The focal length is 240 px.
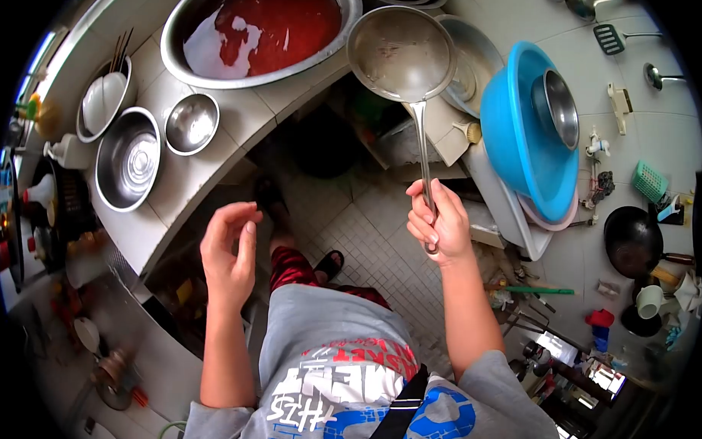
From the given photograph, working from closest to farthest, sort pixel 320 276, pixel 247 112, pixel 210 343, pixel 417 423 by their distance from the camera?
1. pixel 417 423
2. pixel 210 343
3. pixel 247 112
4. pixel 320 276

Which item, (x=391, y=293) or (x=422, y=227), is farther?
(x=391, y=293)

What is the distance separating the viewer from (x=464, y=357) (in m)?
0.314

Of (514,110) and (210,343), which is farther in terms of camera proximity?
(514,110)

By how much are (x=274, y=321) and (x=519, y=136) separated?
613 mm

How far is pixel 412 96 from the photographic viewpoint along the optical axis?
26.4cm

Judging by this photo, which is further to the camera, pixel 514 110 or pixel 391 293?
pixel 391 293

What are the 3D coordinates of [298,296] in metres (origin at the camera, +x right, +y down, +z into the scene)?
(-0.124, 0.180, 0.520)

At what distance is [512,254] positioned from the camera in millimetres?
1236

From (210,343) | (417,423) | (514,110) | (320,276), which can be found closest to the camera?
(417,423)

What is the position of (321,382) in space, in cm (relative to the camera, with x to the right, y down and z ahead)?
(-4.1, 21.9, 26.0)

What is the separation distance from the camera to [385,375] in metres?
0.274

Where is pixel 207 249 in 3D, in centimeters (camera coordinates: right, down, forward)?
(-16.8, 3.5, 23.6)

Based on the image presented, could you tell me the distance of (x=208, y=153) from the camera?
16.14 inches

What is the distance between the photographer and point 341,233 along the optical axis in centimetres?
124.5

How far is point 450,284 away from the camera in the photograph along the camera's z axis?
1.054 ft

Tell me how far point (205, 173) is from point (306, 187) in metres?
0.731

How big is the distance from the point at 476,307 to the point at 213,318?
37.3 cm

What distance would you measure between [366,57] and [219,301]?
355mm

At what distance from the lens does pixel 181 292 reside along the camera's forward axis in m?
0.640

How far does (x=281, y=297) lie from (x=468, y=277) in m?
0.426

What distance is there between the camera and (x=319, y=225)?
1.203 m

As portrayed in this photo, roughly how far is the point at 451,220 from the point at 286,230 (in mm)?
981
